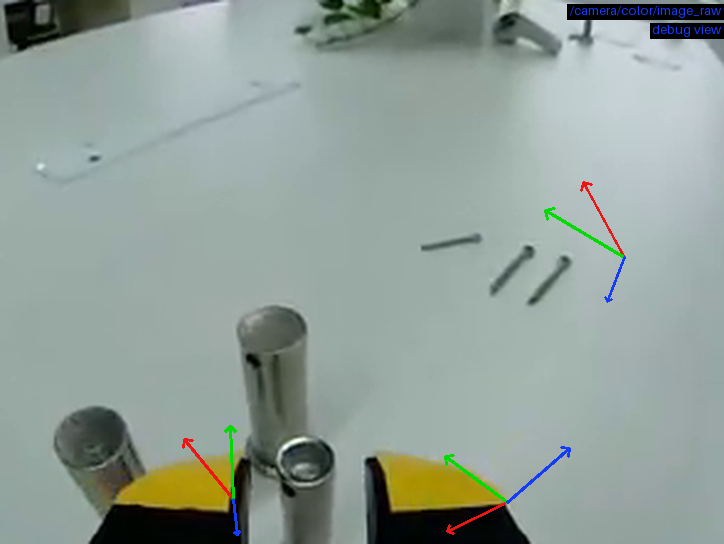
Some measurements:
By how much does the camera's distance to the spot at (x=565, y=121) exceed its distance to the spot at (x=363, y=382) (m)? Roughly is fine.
0.28 m
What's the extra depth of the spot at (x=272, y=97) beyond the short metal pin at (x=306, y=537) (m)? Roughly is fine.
0.37 m
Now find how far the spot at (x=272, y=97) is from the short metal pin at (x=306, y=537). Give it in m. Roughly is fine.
0.46 m
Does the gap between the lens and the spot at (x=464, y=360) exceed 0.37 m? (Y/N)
N
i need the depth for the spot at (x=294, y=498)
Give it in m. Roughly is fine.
0.11 m
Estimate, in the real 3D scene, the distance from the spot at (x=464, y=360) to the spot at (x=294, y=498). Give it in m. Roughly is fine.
0.13 m
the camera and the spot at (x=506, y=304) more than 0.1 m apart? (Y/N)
Y
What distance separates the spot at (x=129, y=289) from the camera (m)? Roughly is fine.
0.25 m
